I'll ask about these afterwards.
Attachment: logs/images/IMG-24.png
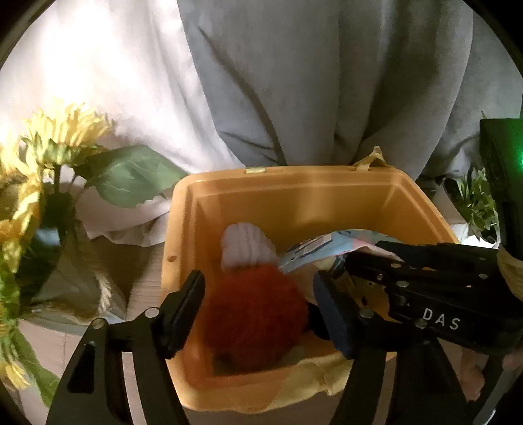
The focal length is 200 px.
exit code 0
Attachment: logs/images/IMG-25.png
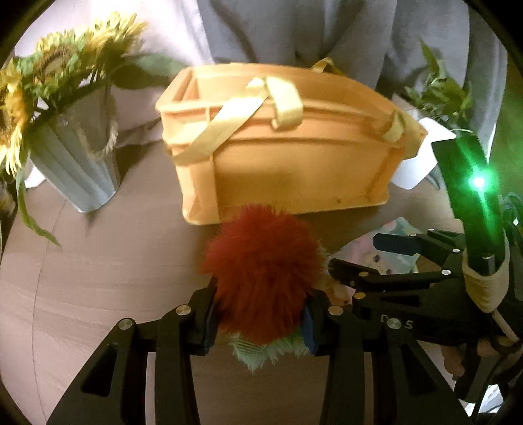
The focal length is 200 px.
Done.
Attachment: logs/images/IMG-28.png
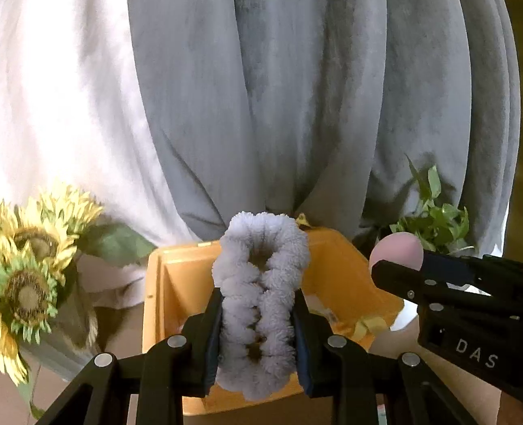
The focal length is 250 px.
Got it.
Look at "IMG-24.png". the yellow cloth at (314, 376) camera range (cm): 7.4
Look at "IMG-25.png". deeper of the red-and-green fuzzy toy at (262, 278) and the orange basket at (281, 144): orange basket
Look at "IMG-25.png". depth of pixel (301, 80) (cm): 25.4
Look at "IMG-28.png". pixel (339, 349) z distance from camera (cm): 6.9
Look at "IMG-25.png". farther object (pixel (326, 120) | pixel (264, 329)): pixel (326, 120)
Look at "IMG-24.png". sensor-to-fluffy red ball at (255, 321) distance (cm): 11.1
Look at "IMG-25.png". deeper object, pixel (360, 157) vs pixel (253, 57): pixel (253, 57)
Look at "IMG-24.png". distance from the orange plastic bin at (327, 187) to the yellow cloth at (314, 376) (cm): 18.6
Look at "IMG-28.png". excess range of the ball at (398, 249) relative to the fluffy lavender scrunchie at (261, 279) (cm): 4.9
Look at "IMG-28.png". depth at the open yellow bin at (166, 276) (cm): 32.0
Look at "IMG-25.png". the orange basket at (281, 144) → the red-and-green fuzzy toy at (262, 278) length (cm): 12.3
